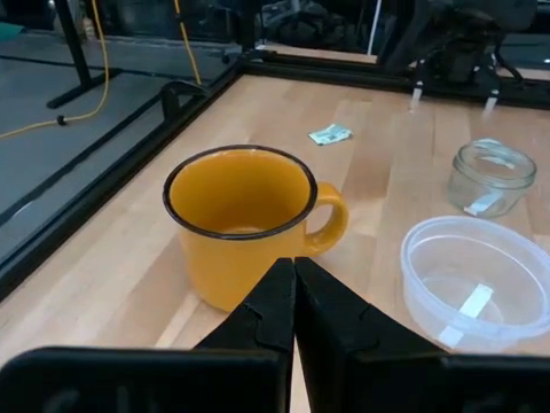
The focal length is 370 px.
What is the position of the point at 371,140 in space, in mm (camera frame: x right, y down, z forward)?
(130, -89, 515)

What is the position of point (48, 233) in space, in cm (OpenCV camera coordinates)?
(-21.4, 2.5, 33.3)

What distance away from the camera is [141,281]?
0.316 meters

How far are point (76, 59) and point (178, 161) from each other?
2818 mm

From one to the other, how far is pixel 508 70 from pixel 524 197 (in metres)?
0.306

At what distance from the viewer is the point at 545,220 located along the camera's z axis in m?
0.394

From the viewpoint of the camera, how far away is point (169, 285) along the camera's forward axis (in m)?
0.315

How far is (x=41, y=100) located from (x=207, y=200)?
2.901 meters

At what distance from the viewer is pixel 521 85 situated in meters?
0.600

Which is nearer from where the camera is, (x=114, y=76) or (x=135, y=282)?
(x=135, y=282)

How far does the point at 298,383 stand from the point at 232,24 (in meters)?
3.372

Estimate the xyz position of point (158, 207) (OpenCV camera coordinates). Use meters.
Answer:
(-0.127, 0.001, 0.395)

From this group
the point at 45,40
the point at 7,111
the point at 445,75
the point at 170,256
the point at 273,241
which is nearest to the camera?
the point at 273,241

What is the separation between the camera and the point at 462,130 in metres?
0.540

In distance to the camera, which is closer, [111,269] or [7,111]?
[111,269]

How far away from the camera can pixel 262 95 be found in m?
0.627

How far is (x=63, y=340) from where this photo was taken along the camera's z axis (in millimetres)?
269

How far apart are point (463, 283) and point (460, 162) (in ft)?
0.437

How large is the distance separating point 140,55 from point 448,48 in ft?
10.816

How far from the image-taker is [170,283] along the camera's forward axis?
1.034 feet

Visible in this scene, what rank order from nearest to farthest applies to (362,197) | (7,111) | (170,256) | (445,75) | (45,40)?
(170,256)
(362,197)
(445,75)
(7,111)
(45,40)

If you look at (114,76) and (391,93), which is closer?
(391,93)

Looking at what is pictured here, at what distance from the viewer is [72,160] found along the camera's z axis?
1.972m
